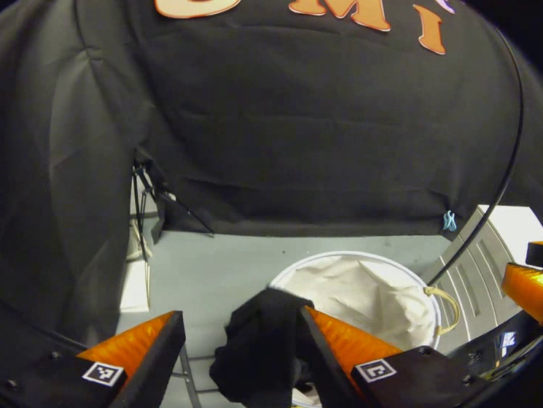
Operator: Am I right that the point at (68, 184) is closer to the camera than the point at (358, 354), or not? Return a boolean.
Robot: False
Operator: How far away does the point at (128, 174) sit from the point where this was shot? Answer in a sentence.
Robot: The picture puts the point at (128, 174) at a depth of 29.3 inches.
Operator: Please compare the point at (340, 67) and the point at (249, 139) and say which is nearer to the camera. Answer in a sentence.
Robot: When the point at (340, 67) and the point at (249, 139) are compared by distance to the camera, the closer is the point at (340, 67).
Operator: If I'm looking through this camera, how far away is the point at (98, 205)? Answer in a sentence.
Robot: From the look of it, the point at (98, 205) is 24.7 inches from the camera.
